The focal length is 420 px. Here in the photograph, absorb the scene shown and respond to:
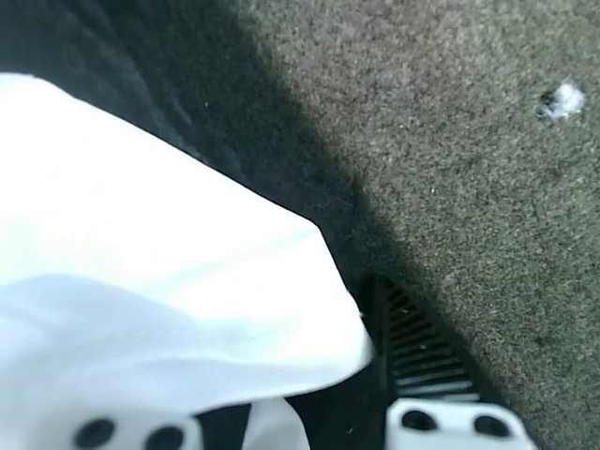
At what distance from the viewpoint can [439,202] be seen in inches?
5.23

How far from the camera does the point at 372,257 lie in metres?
0.137

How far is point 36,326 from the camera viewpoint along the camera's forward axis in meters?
0.118

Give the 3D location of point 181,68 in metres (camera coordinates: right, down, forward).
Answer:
(-0.033, -0.044, 0.124)

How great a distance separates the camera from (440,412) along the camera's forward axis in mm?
78

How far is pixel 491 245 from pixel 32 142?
13.9 cm

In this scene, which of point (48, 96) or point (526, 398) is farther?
point (526, 398)

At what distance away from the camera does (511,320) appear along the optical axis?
142 millimetres

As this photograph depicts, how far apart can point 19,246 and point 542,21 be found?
0.518 ft

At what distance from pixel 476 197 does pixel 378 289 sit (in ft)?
0.141

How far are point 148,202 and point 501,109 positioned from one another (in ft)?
0.348

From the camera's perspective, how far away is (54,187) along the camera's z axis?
11.9 cm

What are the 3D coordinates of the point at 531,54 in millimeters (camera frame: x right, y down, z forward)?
(67, -47, 122)

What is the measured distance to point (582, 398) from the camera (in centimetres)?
14.9

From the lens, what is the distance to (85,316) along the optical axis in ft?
0.394

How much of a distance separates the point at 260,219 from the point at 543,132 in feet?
0.289

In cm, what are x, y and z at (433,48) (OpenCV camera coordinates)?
(3.9, -4.9, 12.2)

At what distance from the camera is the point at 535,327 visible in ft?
0.468
